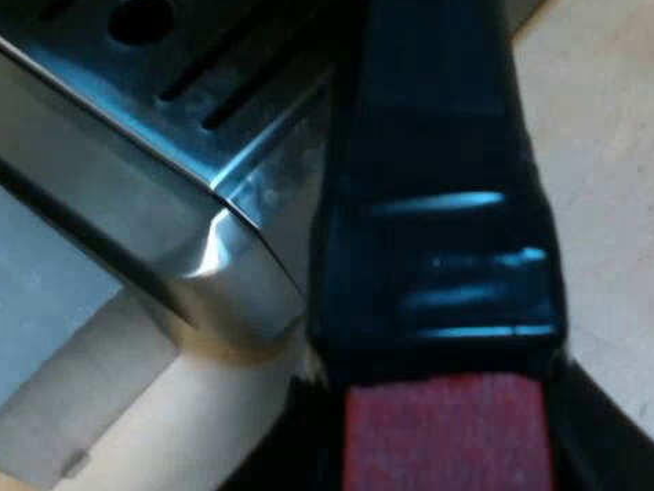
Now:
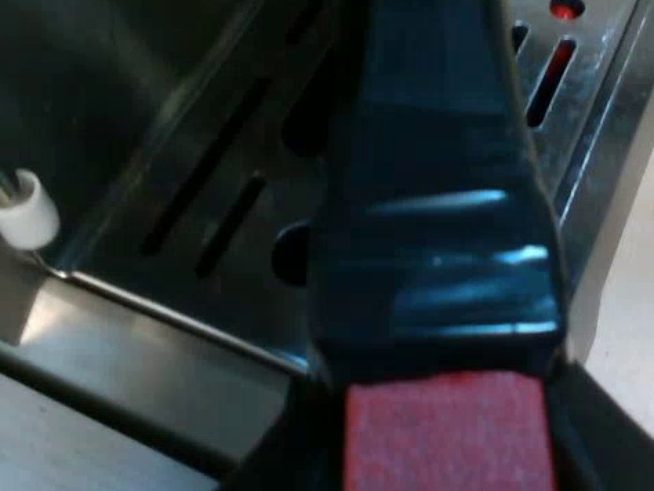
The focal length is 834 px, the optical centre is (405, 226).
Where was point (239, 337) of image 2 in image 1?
[56, 75]
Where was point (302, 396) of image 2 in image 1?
on the gripper
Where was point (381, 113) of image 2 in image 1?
moved
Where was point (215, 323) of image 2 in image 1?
[40, 61]
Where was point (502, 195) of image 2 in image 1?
moved
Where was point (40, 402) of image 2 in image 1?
out of view
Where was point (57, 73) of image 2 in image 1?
out of view
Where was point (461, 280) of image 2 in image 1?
moved
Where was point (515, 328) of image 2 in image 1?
moved
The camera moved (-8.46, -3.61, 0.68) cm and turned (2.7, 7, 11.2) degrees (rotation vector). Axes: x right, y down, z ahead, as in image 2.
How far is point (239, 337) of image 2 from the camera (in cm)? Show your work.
Match in image 1: (56, 75)
Lens distortion: small
Without the rotation = (56, 75) rotated by (-2.7, -7, -11.2) degrees = (-89, 192)
Disparity in x = -89 - 239 = -328 px
Pixels from centre = -89 - 405 = -494 px
Depth = (focal length * move right - pixels from centre * move ahead) / disparity = (834 * (-8.46) - (-494) * 0.68) / (-328) = (-7055.64 - (-335.92)) / (-328) = -6719.72 / (-328) = 20.5 cm
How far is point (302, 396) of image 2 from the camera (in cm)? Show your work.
Match in image 1: it moves with the camera, so can't triangulate
Estimated depth ~ 10.0 cm
